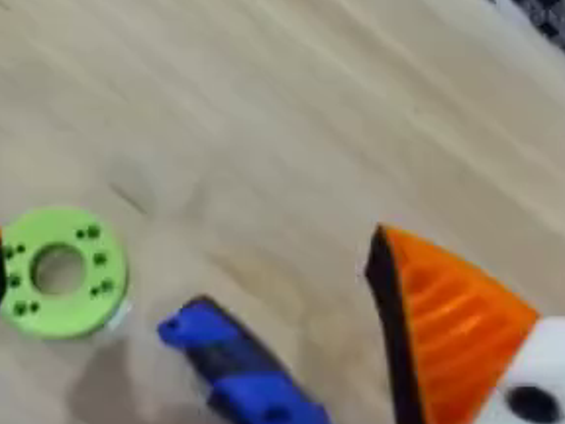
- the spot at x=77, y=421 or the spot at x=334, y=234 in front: spot at x=77, y=421
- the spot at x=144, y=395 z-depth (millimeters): 466
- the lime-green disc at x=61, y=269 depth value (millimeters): 469
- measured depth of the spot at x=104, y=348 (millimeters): 467
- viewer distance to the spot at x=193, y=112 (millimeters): 524
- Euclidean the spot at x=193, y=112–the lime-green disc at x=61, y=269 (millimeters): 150
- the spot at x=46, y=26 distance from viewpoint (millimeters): 514
